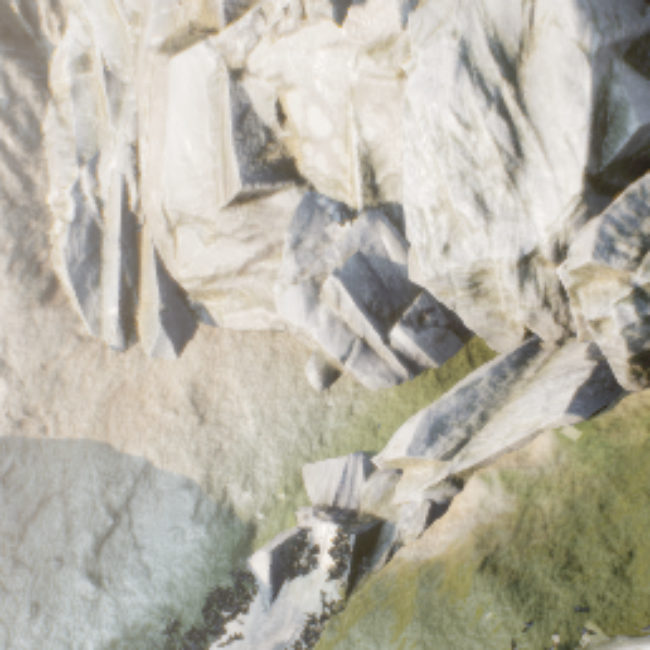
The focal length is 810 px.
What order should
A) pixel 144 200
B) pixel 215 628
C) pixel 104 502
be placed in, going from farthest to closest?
pixel 144 200, pixel 104 502, pixel 215 628

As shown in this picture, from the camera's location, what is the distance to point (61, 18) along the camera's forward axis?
31.5 metres

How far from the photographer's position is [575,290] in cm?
1299

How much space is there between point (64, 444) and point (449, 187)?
47.2ft

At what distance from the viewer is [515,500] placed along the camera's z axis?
42.4 ft

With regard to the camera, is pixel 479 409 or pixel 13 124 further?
pixel 13 124

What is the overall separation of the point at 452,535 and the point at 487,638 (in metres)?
2.61

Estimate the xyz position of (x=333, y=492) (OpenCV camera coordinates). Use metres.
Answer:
(0.21, 3.59, 16.75)

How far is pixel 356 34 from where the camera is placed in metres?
18.1

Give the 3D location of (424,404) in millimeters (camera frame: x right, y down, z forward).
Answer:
(2103, 1714, 16621)

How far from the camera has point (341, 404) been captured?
59.9 ft

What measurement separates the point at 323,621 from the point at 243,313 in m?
9.34

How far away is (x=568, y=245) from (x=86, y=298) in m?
16.7

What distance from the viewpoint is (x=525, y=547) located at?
11932 millimetres

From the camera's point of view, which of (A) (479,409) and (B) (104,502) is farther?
(B) (104,502)

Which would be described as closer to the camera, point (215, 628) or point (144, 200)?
point (215, 628)

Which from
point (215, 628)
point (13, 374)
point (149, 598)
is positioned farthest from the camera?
point (13, 374)

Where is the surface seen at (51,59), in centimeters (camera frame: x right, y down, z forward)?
(-1012, -974, 3221)

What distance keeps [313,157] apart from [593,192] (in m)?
7.89

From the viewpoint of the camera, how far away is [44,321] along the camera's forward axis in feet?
87.6

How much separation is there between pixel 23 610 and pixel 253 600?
7957 millimetres

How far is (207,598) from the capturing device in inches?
676

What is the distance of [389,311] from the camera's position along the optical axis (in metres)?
17.7
